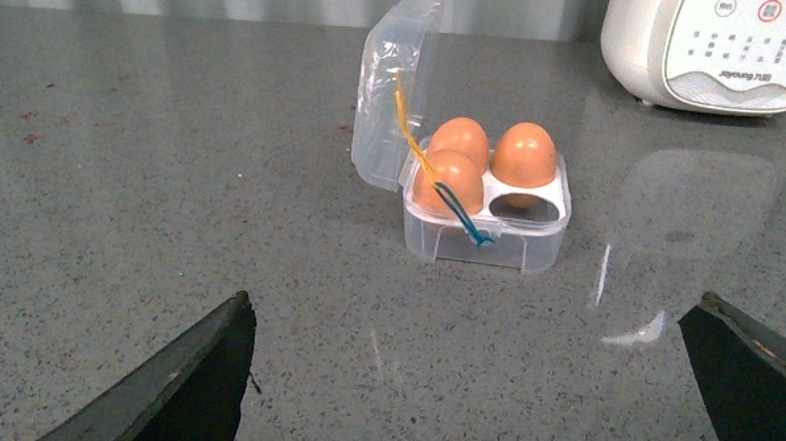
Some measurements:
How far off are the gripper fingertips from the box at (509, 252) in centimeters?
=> 20.7
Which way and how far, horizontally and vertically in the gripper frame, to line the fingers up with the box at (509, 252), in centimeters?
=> 4.2 to the right / 10.9 down
